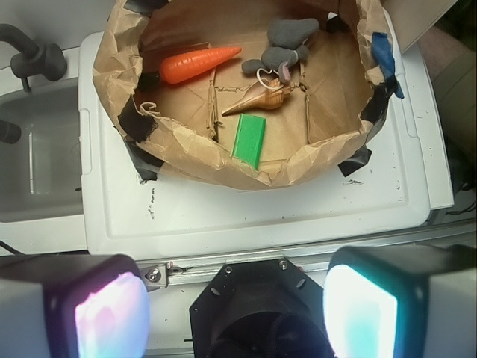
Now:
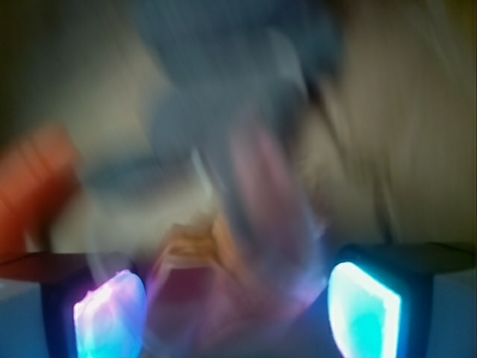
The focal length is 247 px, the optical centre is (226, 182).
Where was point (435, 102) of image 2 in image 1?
[328, 84]
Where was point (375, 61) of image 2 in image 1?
[317, 68]
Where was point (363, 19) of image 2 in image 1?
[320, 56]
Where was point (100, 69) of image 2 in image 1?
[242, 35]
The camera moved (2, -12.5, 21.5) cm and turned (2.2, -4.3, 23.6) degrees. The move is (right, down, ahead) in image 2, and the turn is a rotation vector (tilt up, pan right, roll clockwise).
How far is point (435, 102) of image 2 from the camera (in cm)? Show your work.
Match in image 1: (328, 84)
Lens distortion: too large to triangulate
Estimated depth ≈ 7.4 cm
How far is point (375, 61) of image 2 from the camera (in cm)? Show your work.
Match in image 1: (317, 68)
Lens distortion: too large to triangulate
Estimated depth ≈ 7.7 cm
